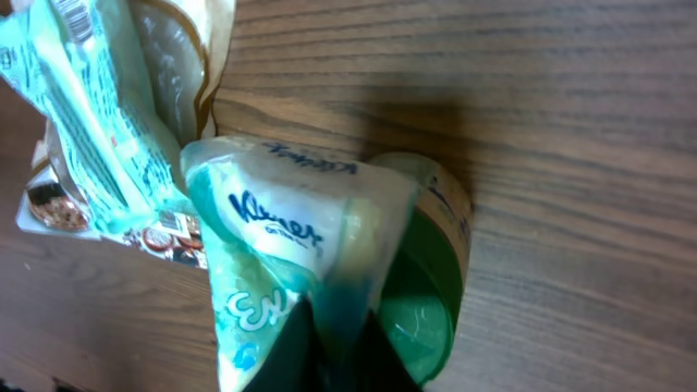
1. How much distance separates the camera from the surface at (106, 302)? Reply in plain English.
Looks like 32.3 cm.
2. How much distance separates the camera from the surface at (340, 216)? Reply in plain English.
Looks like 8.0 cm.
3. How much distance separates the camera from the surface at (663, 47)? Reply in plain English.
Looks like 12.4 cm.
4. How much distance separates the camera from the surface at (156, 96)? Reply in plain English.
Looks like 18.0 cm.
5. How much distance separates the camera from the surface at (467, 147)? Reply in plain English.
Looks like 16.0 cm.
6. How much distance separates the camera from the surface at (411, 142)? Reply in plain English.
Looks like 16.8 cm.
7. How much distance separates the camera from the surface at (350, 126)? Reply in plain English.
About 17.7 cm from the camera.
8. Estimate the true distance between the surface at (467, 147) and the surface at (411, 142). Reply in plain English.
My estimate is 2.6 cm.
